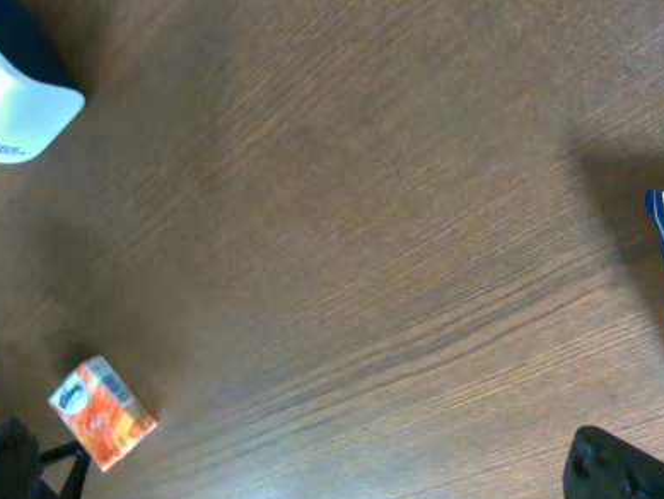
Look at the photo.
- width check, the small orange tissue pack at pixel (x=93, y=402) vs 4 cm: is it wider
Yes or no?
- Yes.
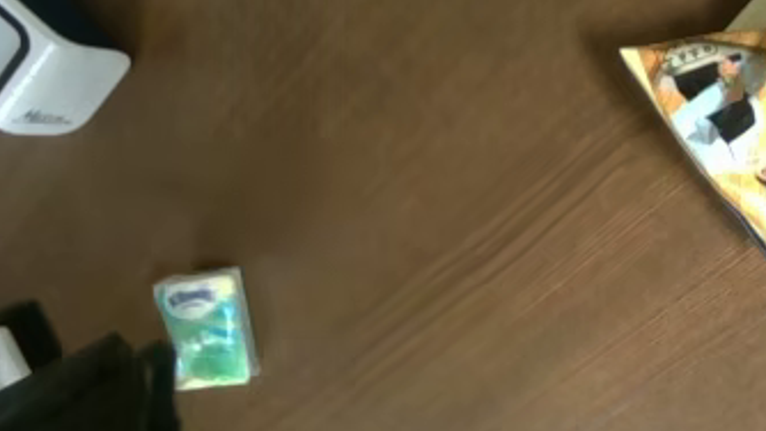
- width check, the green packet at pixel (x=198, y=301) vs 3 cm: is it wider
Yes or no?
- Yes.
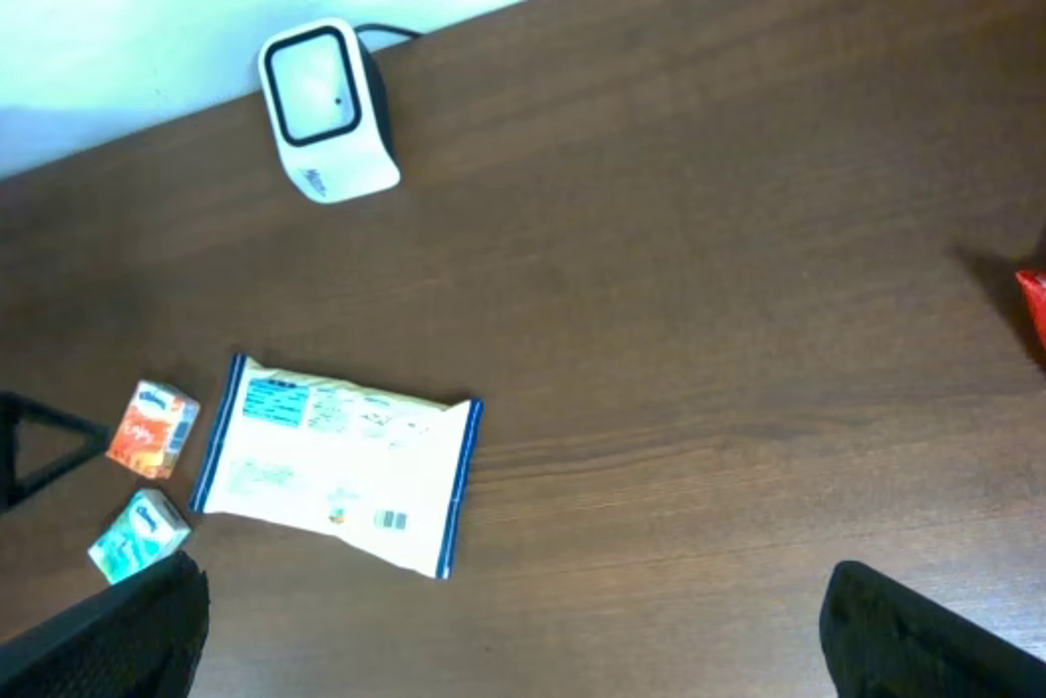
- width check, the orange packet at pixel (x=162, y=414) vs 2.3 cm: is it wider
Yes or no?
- Yes.
